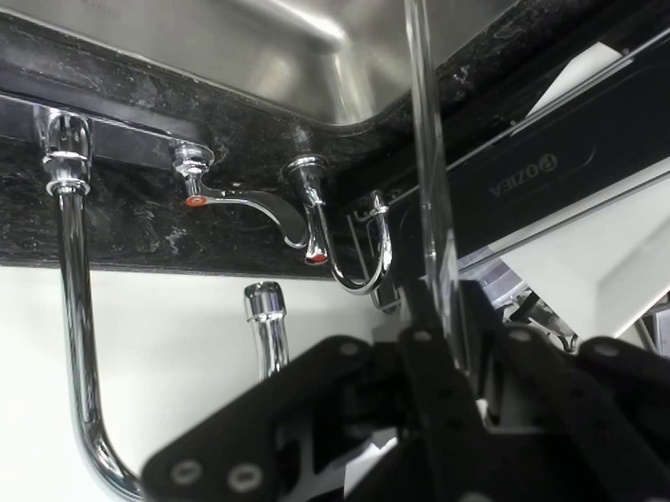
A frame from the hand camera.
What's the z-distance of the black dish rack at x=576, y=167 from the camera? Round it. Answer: 0.42 metres
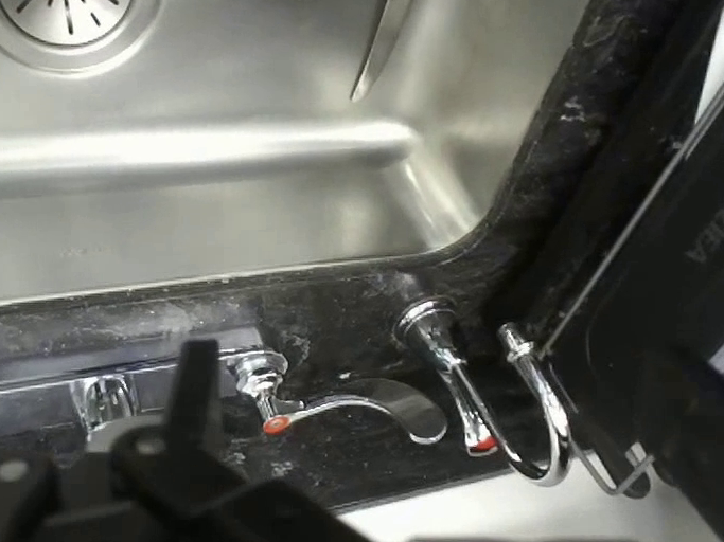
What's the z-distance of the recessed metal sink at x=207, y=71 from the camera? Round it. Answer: 0.53 metres
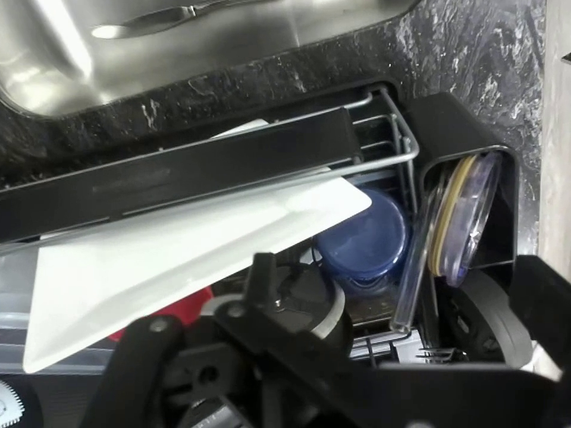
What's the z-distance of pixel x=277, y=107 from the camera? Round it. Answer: 0.38 metres
